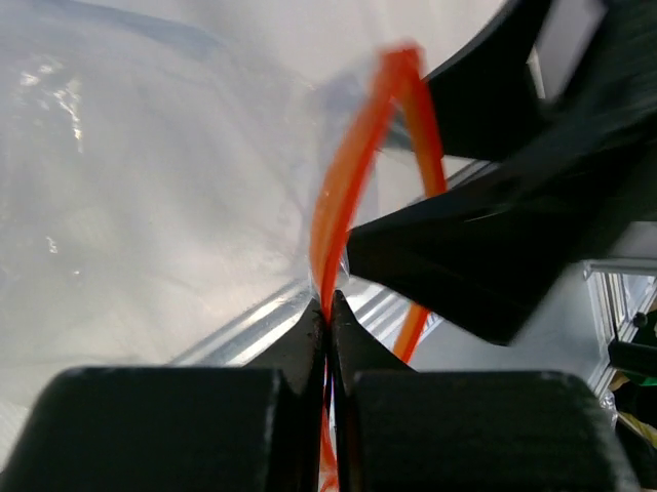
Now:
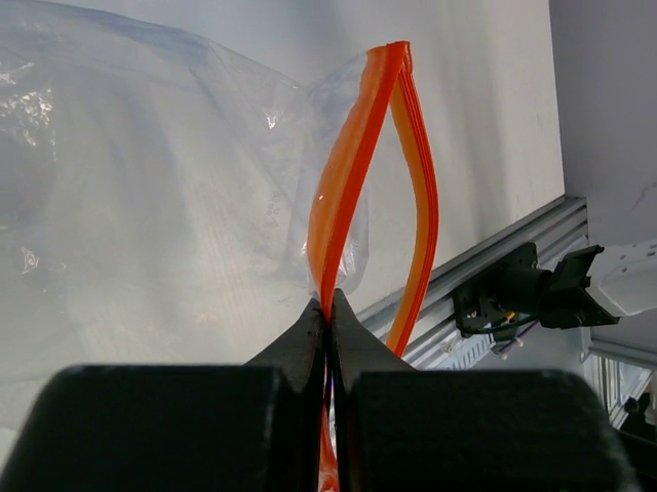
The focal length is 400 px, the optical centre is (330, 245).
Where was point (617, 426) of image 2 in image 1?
[628, 341]
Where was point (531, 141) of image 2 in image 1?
hidden
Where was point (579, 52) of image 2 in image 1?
out of view
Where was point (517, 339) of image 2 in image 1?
hidden
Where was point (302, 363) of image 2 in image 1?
on the gripper
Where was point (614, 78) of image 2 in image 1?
out of view
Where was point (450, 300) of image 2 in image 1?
hidden
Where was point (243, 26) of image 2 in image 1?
out of view
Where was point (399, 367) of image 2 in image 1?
on the gripper
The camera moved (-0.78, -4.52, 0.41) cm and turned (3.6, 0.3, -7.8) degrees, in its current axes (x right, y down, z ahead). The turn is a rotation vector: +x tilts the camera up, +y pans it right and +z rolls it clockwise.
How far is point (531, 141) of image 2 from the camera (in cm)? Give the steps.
Same point in image 1: hidden, so can't triangulate
Estimated depth ≈ 60.7 cm
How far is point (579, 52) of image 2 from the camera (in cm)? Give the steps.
Same point in image 1: out of view, so can't triangulate
Estimated depth ≈ 66.5 cm
